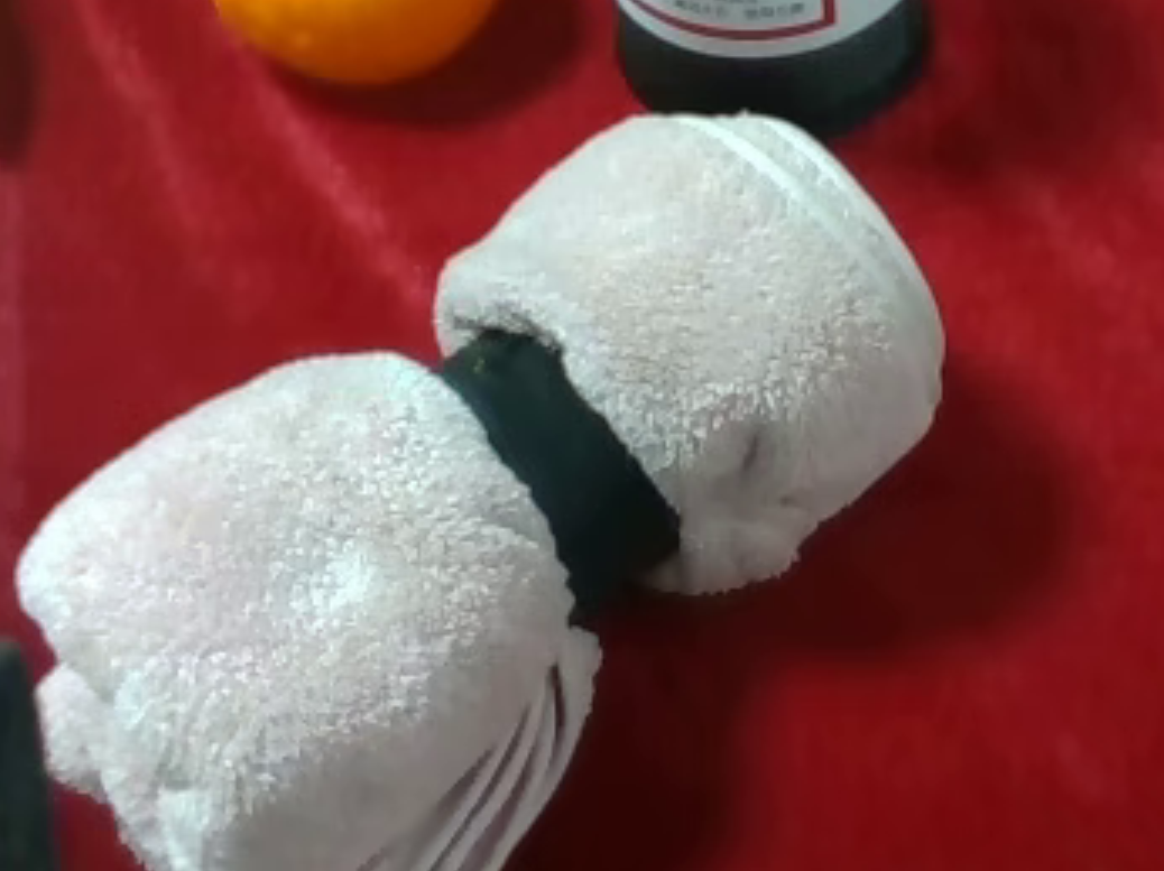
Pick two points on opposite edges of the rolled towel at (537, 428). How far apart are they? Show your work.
Real span ~ 17.8 cm
Edges: (131, 847), (815, 143)
Span in the image = sqrt((815 - 131)**2 + (847 - 143)**2) = 982 px
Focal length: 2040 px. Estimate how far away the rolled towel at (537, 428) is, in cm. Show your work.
Distance from the camera = focal length * real span / span in the image = 2040 * 17.8 / 982 = 37.0 cm
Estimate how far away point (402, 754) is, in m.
0.343
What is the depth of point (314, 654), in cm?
34.1
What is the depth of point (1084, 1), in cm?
52.8
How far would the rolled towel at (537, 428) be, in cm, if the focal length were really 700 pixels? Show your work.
Distance from the camera = focal length * real span / span in the image = 700 * 17.8 / 982 = 12.7 cm
